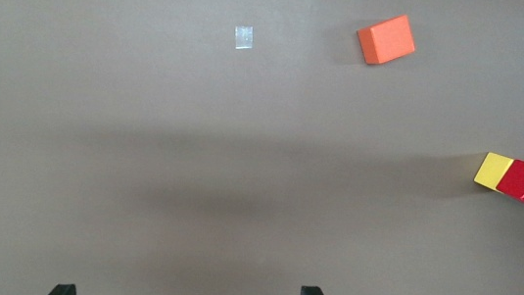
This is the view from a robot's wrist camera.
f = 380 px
1. What's the minimum gripper opening that fits around the yellow cube at [495, 167]?
around 3.6 cm
